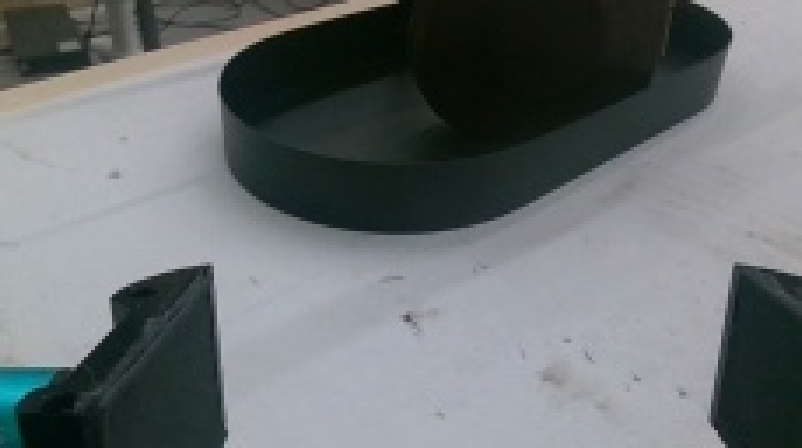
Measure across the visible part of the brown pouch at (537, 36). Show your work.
True size ≈ 11.6 cm
Edges: (410, 22), (664, 51)
Size in the image = √((664 - 410)² + (51 - 22)²) = 256 px
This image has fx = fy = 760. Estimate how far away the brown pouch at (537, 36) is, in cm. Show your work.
Depth = focal length · true size / size in the image = 760 · 11.6 / 256 = 34.4 cm
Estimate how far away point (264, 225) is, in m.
0.296
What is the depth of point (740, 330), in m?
0.107
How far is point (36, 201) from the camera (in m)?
0.307
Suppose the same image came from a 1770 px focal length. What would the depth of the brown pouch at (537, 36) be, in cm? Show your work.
Depth = focal length · true size / size in the image = 1770 · 11.6 / 256 = 80.2 cm
